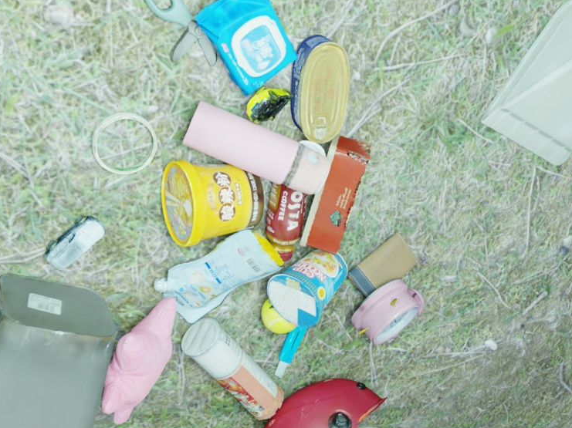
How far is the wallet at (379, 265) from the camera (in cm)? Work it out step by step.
Edges: (357, 289), (409, 246)
Actual span ≈ 11.5 cm
Span in pixels = √((409 − 357)² + (289 − 246)²) = 67 px
Focal length ≈ 710 px
Distance from the camera = focal length × actual span / span in pixels = 710 × 11.5 / 67 = 121.9 cm
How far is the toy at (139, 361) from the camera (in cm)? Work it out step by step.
Edges: (172, 297), (107, 414)
Actual span ≈ 19.5 cm
Span in pixels = √((172 − 107)² + (414 − 297)²) = 134 px
Distance from the camera = focal length × actual span / span in pixels = 710 × 19.5 / 134 = 103.3 cm
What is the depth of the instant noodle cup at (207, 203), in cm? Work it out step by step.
Edges: (161, 203), (265, 203)
Actual span ≈ 14.7 cm
Span in pixels = 265 − 161 = 104 px
Distance from the camera = focal length × actual span / span in pixels = 710 × 14.7 / 104 = 100.4 cm
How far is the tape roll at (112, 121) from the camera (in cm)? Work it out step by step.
Edges: (91, 143), (158, 143)
Actual span ≈ 8.9 cm
Span in pixels = 158 − 91 = 67 px
Distance from the camera = focal length × actual span / span in pixels = 710 × 8.9 / 67 = 94.3 cm
